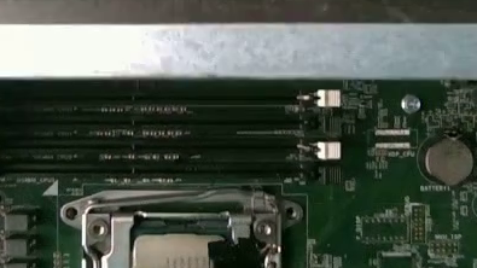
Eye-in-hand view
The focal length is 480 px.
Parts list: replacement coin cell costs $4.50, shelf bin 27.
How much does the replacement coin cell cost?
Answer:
The replacement coin cell costs $4.50.
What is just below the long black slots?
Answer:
A CPU socket with a metal frame is just below the slots.
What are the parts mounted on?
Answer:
They are mounted on a green circuit board.
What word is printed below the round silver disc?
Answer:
Battery
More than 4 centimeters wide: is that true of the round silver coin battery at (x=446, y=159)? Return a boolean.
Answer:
false
